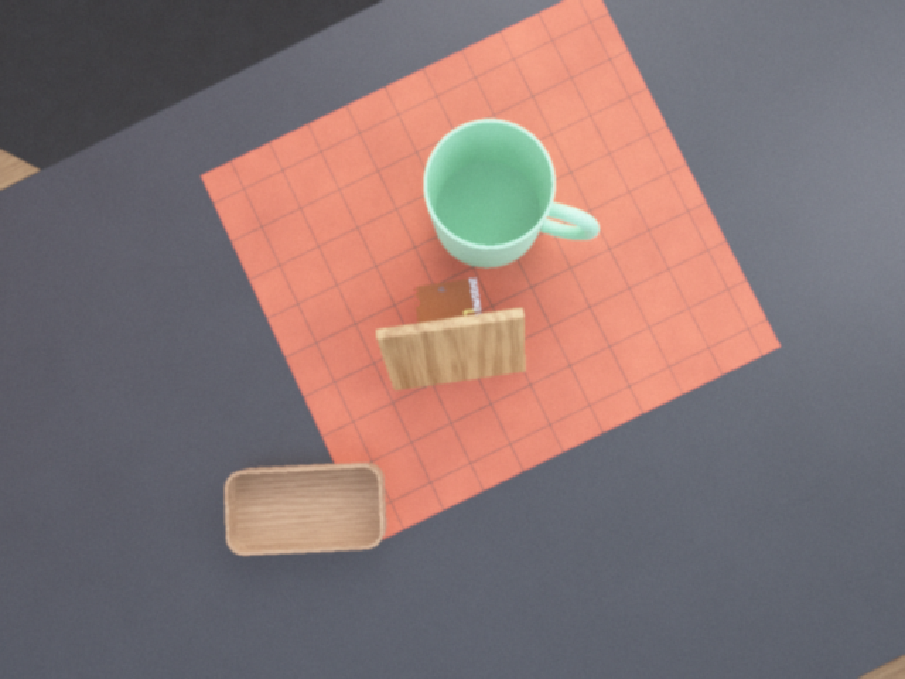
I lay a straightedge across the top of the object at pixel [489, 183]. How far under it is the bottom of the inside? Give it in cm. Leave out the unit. 8.1
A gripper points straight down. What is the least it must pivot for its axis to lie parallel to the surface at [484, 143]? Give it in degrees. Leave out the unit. 1
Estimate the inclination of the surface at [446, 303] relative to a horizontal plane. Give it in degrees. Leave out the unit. 0
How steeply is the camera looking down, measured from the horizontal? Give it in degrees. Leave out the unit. 86
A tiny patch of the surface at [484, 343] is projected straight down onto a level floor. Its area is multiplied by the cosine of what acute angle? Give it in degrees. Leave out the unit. 64
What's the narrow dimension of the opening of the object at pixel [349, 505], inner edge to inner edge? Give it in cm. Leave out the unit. 5.5
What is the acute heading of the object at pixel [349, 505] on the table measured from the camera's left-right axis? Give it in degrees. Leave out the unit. 3
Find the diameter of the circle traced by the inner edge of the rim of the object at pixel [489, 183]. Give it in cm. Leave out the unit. 8.0
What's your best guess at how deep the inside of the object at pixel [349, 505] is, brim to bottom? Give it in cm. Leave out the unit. 1.9
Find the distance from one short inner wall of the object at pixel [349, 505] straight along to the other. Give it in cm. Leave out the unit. 10.7
